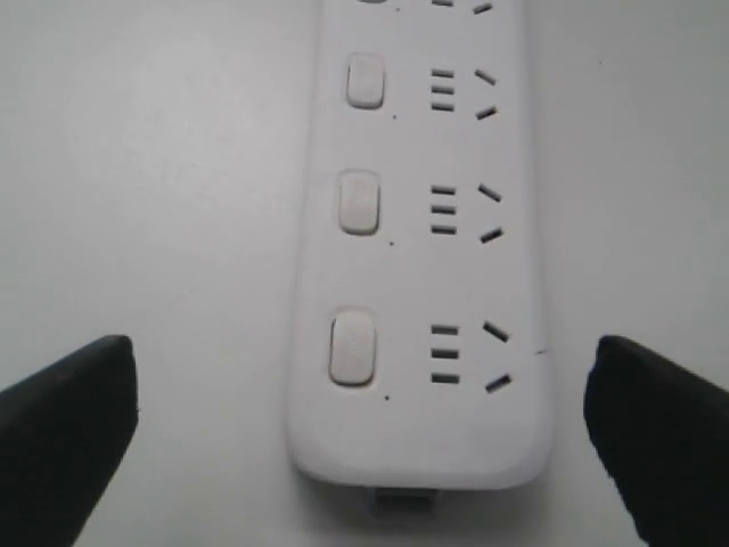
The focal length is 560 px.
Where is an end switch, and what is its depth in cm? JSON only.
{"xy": [351, 348], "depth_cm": 14.6}
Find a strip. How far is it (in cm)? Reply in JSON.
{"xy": [422, 286], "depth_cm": 15.5}
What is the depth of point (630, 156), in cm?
21.8
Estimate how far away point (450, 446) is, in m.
0.14
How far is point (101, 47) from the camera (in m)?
0.20
